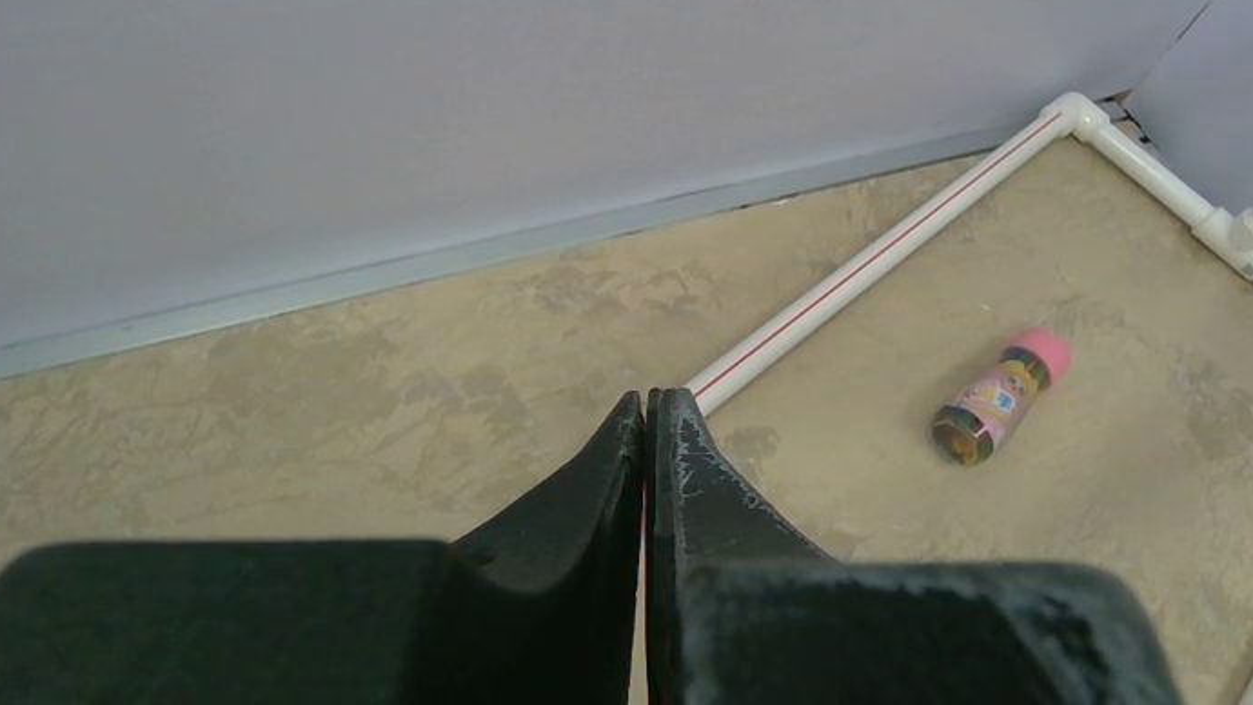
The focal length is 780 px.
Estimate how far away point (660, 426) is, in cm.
12.1
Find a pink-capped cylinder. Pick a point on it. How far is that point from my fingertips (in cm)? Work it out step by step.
Where the fingertips would meet: pixel (660, 409), depth ~ 14.8 cm
Pink-capped cylinder: pixel (976, 422), depth ~ 51.9 cm
Forward = object depth - fingertip depth = 51.9 - 14.8 = 37.1 cm
Right of the fingertips ~ 19.1 cm
Down from the fingertips ~ 7.2 cm
Straight-line distance = sqrt(forward**2 + right**2 + down**2) = sqrt(37.1**2 + 19.1**2 + 7.2**2) = 42.3 cm
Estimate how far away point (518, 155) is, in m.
0.526
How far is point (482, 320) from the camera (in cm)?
53.6
